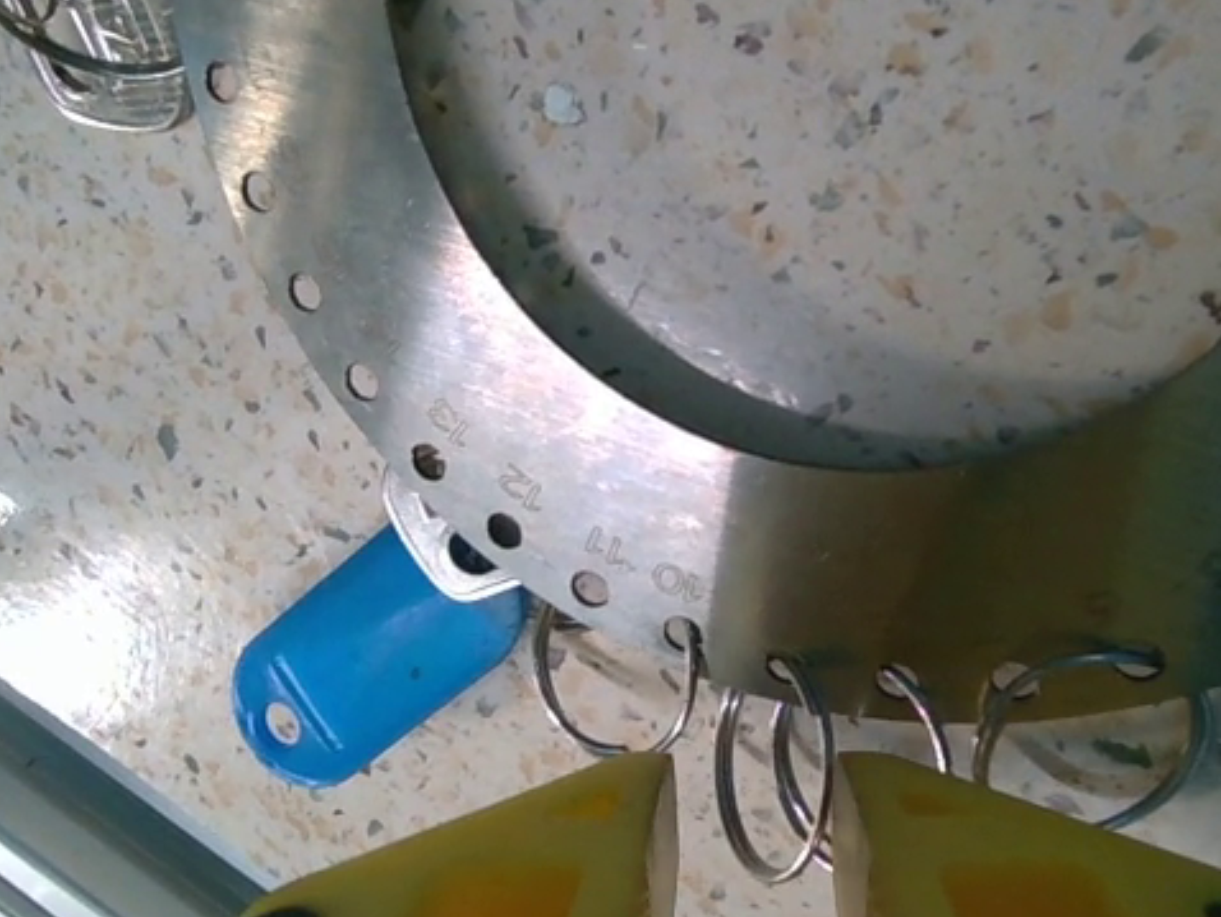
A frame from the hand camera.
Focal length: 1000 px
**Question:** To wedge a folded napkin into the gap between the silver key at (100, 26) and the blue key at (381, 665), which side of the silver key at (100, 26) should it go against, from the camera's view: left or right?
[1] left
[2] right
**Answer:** 2

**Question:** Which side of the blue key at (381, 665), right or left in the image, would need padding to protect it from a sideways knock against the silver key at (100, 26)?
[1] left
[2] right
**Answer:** 1

